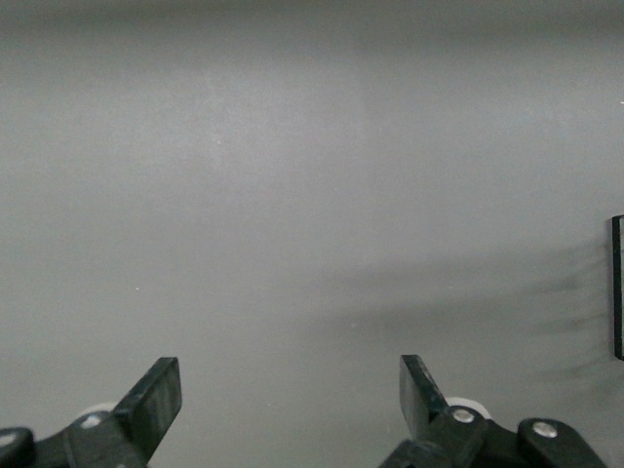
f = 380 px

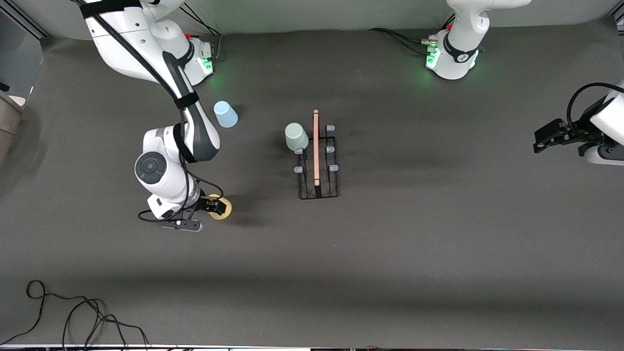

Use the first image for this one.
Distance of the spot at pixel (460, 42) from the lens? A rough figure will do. 0.52 metres
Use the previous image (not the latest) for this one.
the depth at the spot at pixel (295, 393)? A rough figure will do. 0.59 metres
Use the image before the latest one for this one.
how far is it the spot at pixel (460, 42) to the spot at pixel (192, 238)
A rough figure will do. 0.47 metres
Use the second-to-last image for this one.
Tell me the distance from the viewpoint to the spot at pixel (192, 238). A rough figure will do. 0.55 metres
